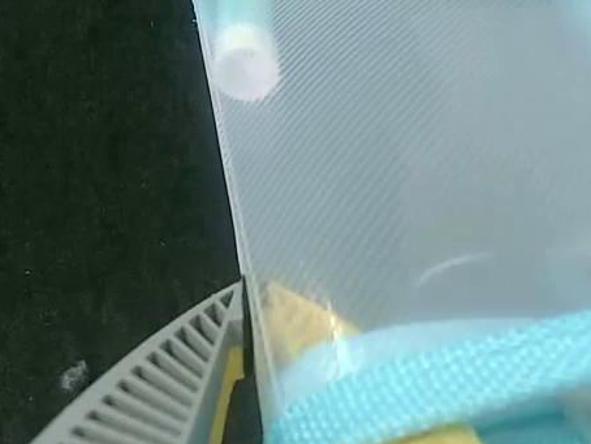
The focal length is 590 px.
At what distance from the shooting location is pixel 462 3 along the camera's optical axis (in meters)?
0.23

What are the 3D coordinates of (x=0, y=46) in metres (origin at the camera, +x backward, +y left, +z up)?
(-0.298, 0.144, 0.086)

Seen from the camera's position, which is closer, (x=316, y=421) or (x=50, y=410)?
(x=316, y=421)

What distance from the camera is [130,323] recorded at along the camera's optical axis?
0.28 meters

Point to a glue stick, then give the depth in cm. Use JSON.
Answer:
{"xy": [242, 12], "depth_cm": 23.7}

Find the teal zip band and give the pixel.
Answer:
[496,363]

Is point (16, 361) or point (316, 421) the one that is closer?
point (316, 421)

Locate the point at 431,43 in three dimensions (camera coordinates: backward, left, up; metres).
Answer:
(-0.220, -0.051, 0.067)

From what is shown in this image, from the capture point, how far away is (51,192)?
11.39 inches

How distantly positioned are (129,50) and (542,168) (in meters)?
0.21

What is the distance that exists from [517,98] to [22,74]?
232mm

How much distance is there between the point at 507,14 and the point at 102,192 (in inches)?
7.74

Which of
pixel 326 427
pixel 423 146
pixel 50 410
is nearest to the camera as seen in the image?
pixel 326 427

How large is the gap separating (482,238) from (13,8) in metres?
0.26

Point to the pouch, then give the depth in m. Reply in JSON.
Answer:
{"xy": [471, 147], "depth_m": 0.190}

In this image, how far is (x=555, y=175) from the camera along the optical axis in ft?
0.59

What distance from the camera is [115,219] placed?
0.29 m

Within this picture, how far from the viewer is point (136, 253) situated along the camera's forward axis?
0.28 m

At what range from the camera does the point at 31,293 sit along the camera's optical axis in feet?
0.94

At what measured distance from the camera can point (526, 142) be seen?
0.621 feet
